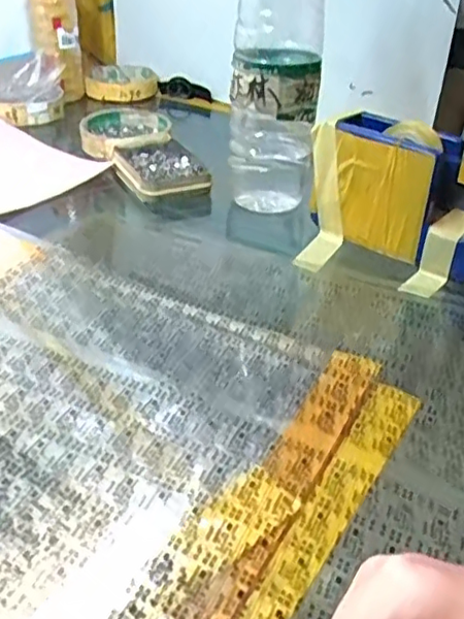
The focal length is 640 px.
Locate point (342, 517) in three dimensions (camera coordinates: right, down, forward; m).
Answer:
(0.044, 0.083, 0.260)

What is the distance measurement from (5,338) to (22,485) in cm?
10.3

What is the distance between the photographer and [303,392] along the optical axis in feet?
1.03

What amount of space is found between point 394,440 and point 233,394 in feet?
0.26

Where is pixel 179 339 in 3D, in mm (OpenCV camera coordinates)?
(-28, 16, 347)

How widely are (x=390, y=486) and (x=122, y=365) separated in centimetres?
14.1

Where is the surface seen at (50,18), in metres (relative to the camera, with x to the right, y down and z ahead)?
(-0.198, -0.316, 0.684)

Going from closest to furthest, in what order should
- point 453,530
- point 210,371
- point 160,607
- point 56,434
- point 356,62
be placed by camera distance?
point 160,607 → point 453,530 → point 56,434 → point 210,371 → point 356,62

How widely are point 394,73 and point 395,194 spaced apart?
0.24 m

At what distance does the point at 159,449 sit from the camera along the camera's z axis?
28.1cm

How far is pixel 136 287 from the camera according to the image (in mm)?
390

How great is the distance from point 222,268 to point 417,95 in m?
0.26

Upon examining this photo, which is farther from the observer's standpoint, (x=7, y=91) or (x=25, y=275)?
(x=7, y=91)

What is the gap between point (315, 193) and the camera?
470mm

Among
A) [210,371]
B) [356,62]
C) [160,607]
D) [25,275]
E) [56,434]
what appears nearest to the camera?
[160,607]

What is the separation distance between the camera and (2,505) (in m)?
0.26

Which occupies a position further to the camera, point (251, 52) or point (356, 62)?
point (356, 62)

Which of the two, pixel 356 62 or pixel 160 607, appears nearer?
pixel 160 607

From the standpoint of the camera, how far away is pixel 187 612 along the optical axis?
0.23 m

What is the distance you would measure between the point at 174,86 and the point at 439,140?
437 mm

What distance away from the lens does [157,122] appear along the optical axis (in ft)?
2.06

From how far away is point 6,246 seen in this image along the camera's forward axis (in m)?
0.43

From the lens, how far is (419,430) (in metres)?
0.30
